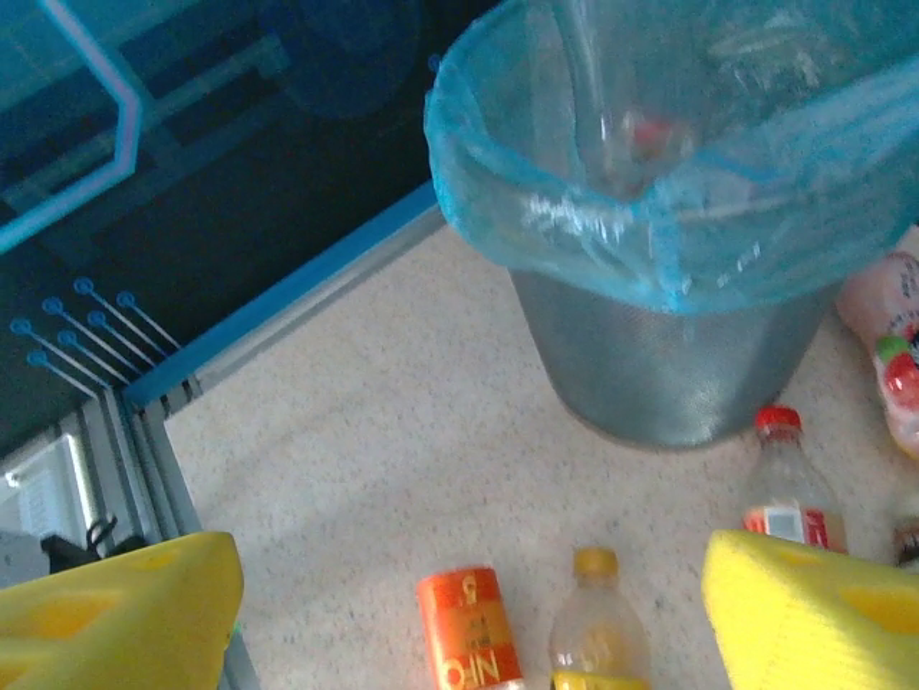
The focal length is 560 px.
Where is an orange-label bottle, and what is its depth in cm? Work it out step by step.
Pixel: (467, 631)
Edge pixels: (427, 638), (505, 620)
Size in pixels = sqrt((505 - 427)**2 + (638 - 620)**2) = 80 px
Physical size ~ 5.4 cm
Depth = focal length * physical size / size in pixels = 560 * 5.4 / 80 = 37.8 cm
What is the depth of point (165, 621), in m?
0.072
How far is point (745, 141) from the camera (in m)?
0.224
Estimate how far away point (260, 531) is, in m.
0.515
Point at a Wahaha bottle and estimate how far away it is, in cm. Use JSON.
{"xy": [790, 502], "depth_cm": 36.1}
